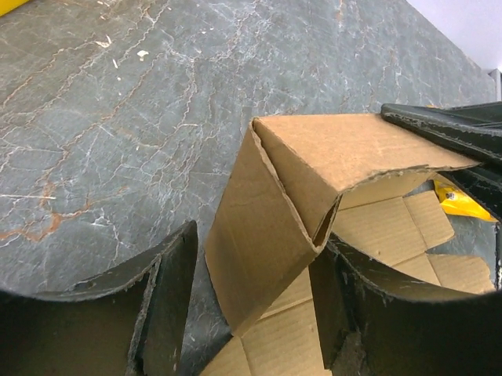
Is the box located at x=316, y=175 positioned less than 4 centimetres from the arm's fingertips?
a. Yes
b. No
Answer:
b.
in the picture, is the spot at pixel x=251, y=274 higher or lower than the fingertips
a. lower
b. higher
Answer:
a.
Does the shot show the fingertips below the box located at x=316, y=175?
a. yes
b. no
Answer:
a.
